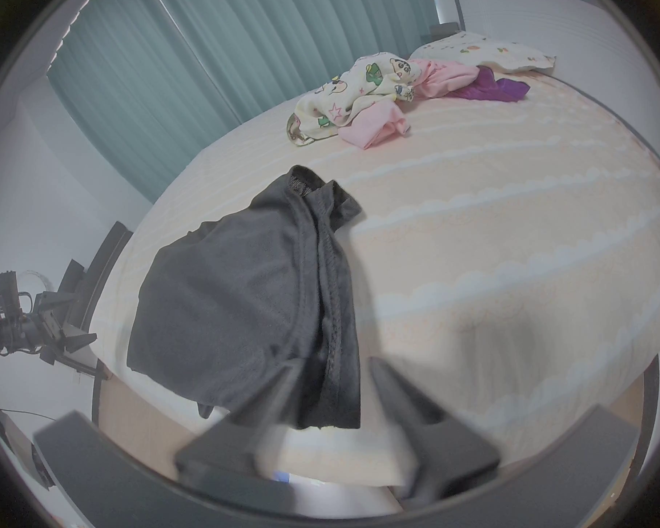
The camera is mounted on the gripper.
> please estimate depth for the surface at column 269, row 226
Around 21.3 cm
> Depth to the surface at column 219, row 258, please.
Around 20.8 cm
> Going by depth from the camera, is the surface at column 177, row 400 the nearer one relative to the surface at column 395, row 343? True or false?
False
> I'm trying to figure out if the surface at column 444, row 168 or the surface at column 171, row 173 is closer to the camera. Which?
The surface at column 444, row 168
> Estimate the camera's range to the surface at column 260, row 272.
Around 18.3 cm
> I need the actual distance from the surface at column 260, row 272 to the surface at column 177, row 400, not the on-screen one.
Around 16.3 cm
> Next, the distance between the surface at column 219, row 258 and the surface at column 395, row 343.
Around 20.9 cm
